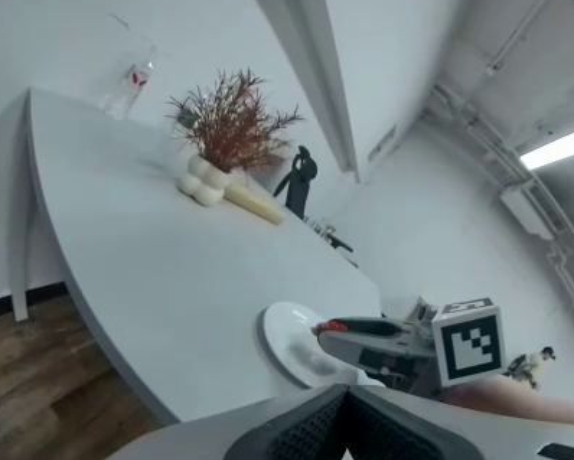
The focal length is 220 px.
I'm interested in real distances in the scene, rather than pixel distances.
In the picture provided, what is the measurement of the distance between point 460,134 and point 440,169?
2.233 feet

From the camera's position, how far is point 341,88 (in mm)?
1219

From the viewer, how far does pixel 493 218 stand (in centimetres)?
259.5

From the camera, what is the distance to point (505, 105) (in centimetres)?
171.9

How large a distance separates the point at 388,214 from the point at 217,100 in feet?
10.905

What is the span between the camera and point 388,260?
3.220 m

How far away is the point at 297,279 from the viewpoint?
44.7 cm

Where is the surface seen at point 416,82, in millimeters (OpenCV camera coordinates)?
(1202, -1594, 1873)

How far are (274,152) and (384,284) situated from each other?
10.984ft

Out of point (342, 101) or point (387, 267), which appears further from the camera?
point (387, 267)

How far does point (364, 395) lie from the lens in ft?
0.251

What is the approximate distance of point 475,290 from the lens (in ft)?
8.668

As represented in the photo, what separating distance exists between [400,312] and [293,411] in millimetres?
3794

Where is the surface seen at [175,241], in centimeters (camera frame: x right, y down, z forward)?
(-15.2, 1.1, 29.7)

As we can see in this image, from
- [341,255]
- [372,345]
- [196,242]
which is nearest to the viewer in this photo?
[372,345]

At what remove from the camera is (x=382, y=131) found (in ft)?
7.586

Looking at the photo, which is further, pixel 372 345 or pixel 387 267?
pixel 387 267

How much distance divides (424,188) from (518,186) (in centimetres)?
142.3

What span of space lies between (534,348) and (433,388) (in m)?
5.162

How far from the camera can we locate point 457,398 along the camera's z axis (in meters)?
0.135

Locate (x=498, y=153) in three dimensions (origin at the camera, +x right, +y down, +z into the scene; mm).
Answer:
(2821, -1278, 2195)

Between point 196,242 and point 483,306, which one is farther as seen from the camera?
point 196,242

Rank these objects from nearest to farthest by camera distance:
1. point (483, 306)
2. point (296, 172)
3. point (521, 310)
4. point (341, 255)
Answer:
point (483, 306)
point (341, 255)
point (296, 172)
point (521, 310)
